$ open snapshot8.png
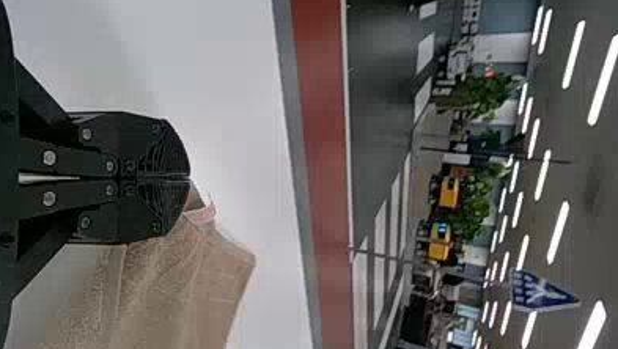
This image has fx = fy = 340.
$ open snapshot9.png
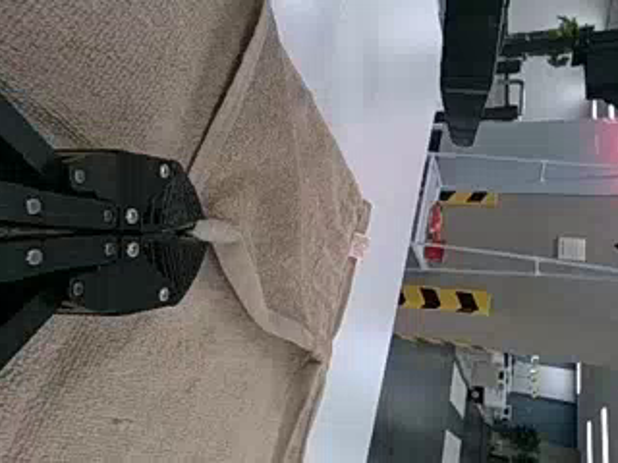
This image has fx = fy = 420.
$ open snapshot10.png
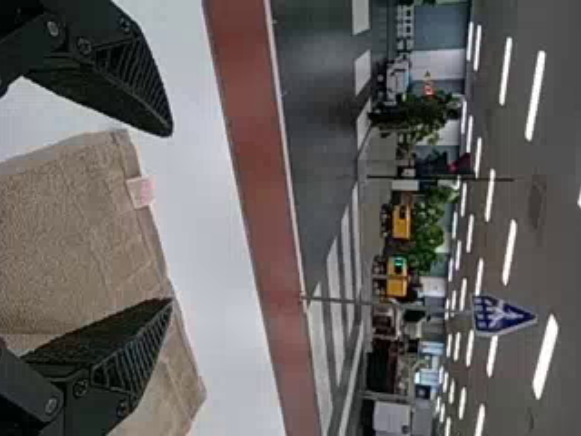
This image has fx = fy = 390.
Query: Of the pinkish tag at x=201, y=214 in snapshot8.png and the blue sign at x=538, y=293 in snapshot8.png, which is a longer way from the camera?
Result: blue sign
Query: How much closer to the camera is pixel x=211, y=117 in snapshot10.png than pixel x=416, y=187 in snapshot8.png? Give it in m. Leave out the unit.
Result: 7.11
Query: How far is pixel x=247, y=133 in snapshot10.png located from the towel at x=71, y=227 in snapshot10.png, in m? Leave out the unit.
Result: 2.34
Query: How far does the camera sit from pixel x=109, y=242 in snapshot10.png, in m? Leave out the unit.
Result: 0.33
